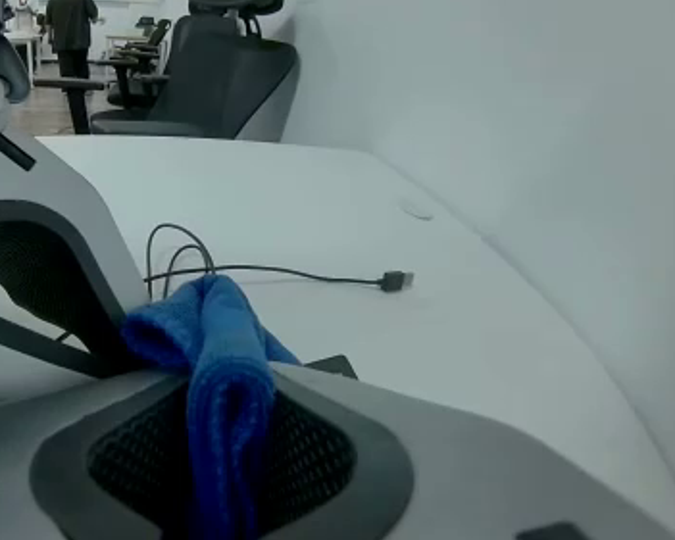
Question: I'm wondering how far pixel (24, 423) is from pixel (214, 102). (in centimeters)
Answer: 100.3 centimeters or so.

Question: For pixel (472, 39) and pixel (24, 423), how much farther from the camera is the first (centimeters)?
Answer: About 34.3 centimeters further away.

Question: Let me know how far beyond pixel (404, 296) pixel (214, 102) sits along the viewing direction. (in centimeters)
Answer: by 51.8 centimeters

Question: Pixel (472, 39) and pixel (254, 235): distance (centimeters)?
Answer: Around 45.2 centimeters, point to point.

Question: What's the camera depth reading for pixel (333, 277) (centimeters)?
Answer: It's roughly 25.3 centimeters from the lens.

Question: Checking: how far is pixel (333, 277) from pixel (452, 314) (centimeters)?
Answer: approx 11.6 centimeters

